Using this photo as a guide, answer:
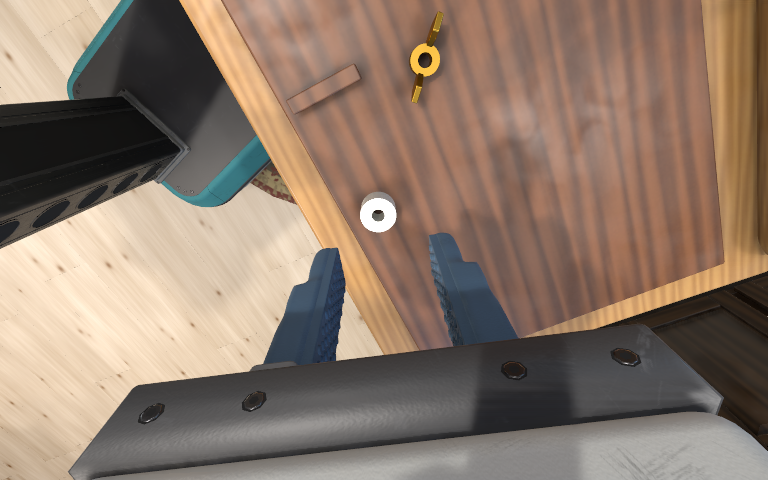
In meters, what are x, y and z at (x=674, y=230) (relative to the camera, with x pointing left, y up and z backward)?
(-0.230, 0.008, -0.281)

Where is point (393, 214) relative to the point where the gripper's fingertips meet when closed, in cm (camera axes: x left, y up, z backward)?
(-0.6, 2.7, -9.1)

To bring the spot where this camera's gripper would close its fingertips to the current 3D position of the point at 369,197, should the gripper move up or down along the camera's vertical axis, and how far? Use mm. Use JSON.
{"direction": "up", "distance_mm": 40}

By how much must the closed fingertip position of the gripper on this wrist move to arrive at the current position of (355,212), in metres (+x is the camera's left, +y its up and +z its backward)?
(0.023, 0.030, -0.107)

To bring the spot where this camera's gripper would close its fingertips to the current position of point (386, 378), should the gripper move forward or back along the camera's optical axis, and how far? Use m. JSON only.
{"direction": "back", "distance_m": 0.094}

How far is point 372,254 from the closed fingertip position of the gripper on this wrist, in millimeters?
123

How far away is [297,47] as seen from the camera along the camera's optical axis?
0.225 metres

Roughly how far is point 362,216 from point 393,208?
0.023 m

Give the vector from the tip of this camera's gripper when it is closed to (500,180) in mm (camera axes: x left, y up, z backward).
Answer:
(-85, 53, -99)

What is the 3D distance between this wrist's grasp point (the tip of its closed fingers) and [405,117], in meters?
0.123

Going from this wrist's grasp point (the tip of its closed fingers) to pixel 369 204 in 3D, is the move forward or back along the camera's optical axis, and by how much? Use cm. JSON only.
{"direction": "forward", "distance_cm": 8.8}

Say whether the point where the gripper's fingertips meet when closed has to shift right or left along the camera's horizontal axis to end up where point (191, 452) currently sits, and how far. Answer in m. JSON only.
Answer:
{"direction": "left", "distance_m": 0.034}

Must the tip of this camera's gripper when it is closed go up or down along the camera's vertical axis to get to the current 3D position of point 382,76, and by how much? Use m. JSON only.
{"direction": "up", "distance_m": 0.116}

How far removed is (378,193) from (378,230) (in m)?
0.027

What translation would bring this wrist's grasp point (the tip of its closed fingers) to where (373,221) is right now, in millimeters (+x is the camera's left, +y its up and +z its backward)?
(9, 22, -93)

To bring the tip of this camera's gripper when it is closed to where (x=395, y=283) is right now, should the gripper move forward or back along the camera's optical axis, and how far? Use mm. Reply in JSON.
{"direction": "forward", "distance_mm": 134}

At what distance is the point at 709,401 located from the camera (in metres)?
0.057

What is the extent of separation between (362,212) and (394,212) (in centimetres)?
2.3

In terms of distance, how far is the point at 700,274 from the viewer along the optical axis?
0.310m

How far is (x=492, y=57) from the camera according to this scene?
0.228 metres
